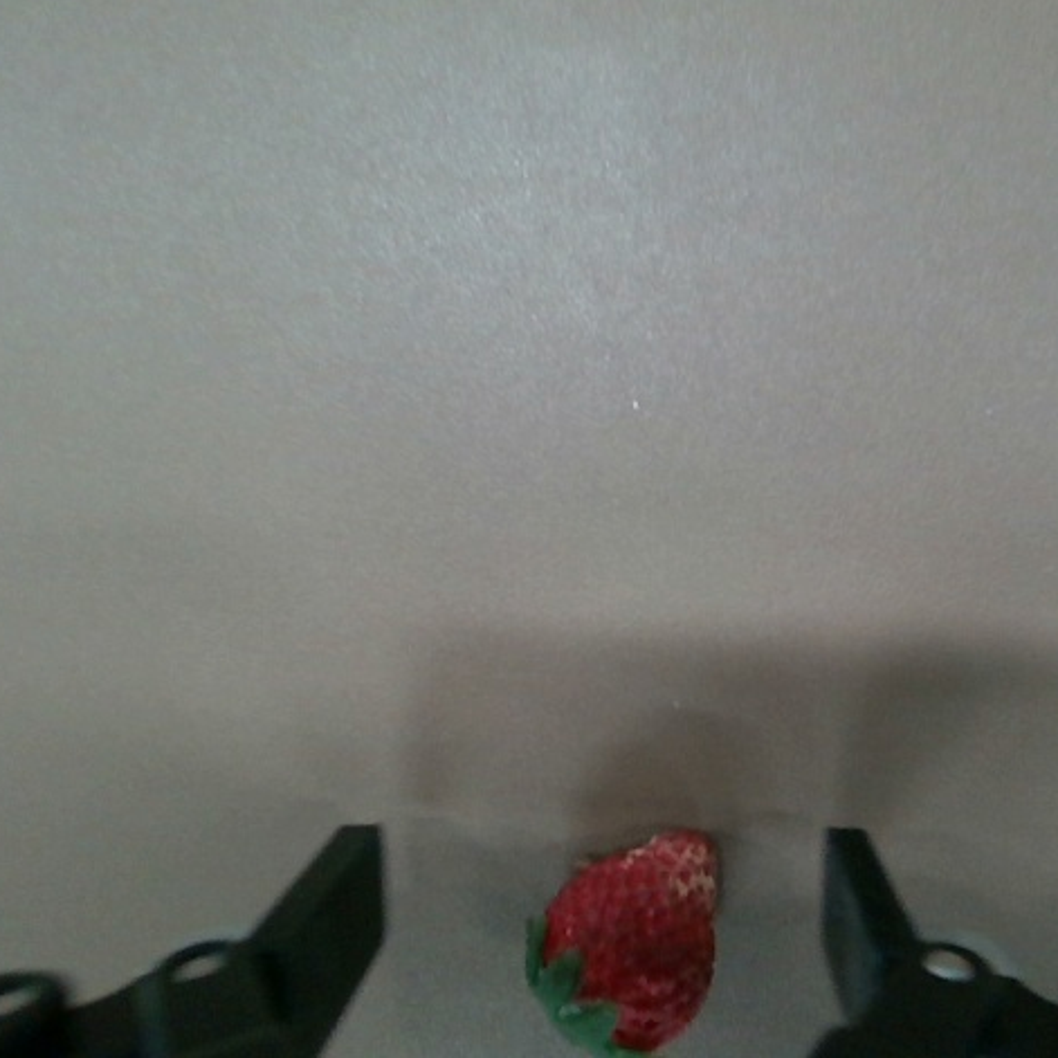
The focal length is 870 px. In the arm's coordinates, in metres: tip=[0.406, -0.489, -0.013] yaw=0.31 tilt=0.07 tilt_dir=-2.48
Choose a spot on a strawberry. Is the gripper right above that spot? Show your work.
Strawberry: pixel (623, 944)
Where the gripper would land: (603, 857)
Offset right in the image: about 0.007 m
Offset up in the image: about 0.001 m
Image right, in the arm's axes = (cos(yaw), sin(yaw)) = (cos(0.31), sin(0.31)) = (0.952, 0.305)
Image up, in the arm's axes = (-sin(yaw), cos(yaw)) = (-0.305, 0.952)
Move = offset right * image right + offset up * image up = 0.007 * (0.952, 0.305) + 0.001 * (-0.305, 0.952) = (0.006, 0.003) m
Target = tip + move = (0.406, -0.489) + (0.006, 0.003) = (0.412, -0.486) m
Distance to move = sqrt(0.006^2 + 0.003^2) = 0.007 m
Lined up (within 0.02 m)? 0.007 < 0.02, so yes
